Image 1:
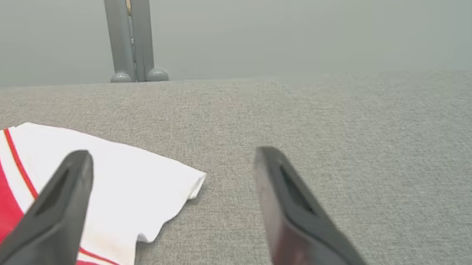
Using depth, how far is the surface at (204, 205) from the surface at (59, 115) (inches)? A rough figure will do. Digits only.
7
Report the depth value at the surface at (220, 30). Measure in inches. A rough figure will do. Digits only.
28
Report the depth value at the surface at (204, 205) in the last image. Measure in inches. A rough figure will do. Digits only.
10
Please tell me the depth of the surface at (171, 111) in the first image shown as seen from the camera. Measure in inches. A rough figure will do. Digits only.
14
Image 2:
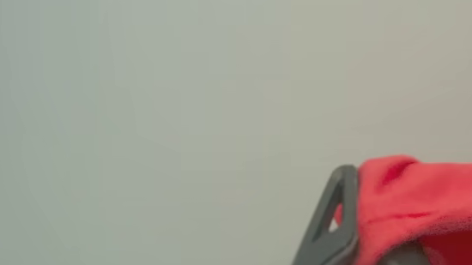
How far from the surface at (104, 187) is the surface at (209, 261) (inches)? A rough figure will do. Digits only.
4
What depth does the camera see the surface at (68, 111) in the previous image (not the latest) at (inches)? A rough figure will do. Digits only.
14
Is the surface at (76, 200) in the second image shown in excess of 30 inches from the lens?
No.
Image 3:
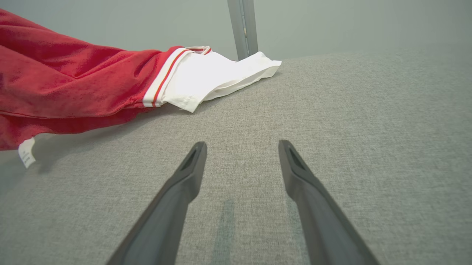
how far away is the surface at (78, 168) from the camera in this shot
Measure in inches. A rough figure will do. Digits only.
8
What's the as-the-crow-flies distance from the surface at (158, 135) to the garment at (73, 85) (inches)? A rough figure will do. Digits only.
4
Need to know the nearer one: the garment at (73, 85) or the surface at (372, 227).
surface at (372, 227)
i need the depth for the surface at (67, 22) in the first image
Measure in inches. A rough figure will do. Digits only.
26
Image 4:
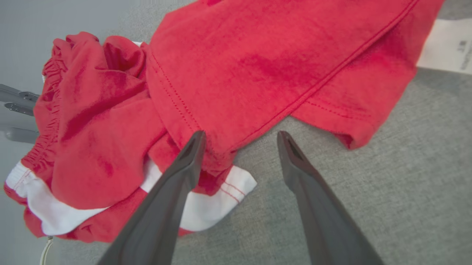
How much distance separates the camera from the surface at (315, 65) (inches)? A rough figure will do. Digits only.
4
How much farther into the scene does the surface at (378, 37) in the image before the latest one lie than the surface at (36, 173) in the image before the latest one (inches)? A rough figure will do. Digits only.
14
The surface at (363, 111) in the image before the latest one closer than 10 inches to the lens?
Yes.
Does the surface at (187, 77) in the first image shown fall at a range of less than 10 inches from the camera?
No.
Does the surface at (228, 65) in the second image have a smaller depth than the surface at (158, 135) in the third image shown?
No.
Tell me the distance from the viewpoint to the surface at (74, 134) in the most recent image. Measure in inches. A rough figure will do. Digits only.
6
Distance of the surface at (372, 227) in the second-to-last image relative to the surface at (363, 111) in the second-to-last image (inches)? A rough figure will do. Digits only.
5
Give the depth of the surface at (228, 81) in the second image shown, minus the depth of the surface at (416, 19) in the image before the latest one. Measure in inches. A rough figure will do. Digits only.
-7
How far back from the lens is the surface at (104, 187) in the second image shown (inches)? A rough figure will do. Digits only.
14
